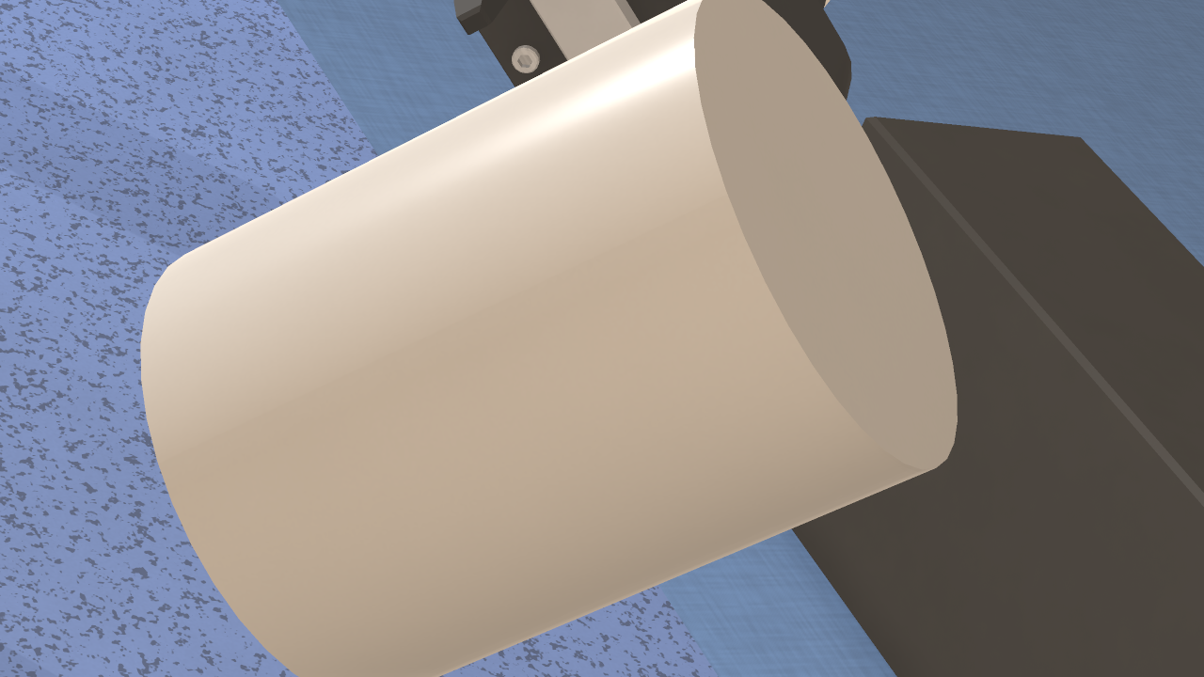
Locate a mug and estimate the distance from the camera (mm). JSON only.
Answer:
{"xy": [548, 354], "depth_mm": 404}

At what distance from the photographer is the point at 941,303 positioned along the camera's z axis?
1.982 meters

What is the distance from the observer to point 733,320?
39.4 cm

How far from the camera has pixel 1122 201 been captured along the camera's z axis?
6.861ft

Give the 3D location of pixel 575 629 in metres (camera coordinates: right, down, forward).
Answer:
(-0.005, 0.056, 0.572)

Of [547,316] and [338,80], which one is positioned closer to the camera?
[547,316]

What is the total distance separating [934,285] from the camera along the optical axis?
1.989 m

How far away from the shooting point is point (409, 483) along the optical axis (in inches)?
16.33

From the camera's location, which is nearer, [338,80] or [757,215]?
[757,215]

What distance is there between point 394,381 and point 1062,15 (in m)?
2.833

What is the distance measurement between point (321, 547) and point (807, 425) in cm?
7.4

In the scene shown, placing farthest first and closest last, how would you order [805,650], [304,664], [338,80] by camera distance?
[338,80] > [805,650] > [304,664]

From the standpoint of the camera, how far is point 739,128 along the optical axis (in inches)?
16.06

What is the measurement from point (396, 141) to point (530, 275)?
78.50 inches

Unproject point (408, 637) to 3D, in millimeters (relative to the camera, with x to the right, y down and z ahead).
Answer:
(-28, 44, 433)

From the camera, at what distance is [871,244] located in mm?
440

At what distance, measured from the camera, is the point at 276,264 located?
1.411ft

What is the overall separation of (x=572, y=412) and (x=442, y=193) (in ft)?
0.125
